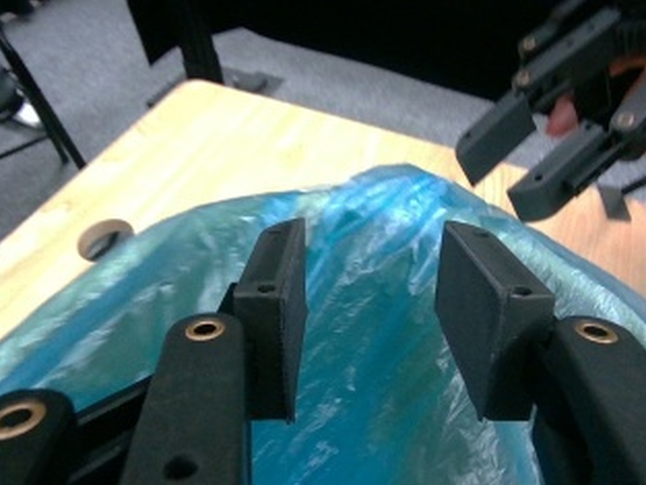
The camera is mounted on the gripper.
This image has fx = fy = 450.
nearer item, the spot at column 197, row 238 vs the spot at column 356, row 108	spot at column 197, row 238
farther from camera (the spot at column 455, row 333 vs the spot at column 116, row 465)	spot at column 455, row 333
farther from lens, the spot at column 630, row 391 or the spot at column 267, row 21	spot at column 267, row 21
Euclidean distance the spot at column 116, row 465 to the spot at column 197, row 238 (centimeters)	9.6
camera range to the spot at column 605, row 259 (centimeters)	38.1
